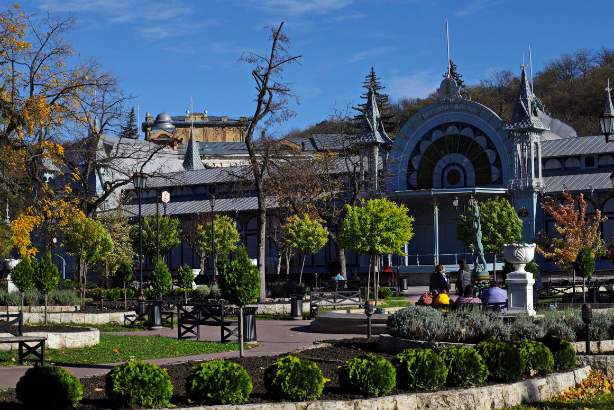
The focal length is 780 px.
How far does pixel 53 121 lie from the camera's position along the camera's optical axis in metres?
24.9

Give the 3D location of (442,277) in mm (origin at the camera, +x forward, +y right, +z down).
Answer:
(22412, 3905, 2074)

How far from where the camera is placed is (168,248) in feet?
161

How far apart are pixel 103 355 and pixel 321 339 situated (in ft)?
16.5

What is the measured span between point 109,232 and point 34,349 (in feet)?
103

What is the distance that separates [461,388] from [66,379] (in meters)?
4.89

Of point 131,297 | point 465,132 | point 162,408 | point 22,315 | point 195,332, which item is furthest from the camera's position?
point 465,132

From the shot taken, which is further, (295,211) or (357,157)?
(357,157)

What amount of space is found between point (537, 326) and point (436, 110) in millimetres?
32323

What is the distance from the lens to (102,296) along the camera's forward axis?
84.4 ft

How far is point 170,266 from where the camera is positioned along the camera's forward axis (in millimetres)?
56087

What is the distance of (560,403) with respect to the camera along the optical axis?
33.3 ft

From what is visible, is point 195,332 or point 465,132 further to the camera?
point 465,132

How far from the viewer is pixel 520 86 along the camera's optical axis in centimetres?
4298

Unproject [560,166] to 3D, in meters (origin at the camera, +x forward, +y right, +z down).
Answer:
(44.89, 14.58, -2.21)

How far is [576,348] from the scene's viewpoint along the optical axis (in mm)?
13311

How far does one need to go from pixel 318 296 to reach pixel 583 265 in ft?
30.1

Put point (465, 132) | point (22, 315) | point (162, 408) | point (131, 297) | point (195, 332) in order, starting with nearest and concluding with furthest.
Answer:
point (162, 408)
point (22, 315)
point (195, 332)
point (131, 297)
point (465, 132)

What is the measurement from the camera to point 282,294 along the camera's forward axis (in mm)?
30095

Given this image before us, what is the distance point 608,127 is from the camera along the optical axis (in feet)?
68.5

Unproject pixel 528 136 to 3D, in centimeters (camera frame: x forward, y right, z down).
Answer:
(4142, 1176, -364)

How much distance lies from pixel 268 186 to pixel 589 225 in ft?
56.8

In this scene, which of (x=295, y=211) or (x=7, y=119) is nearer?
(x=7, y=119)
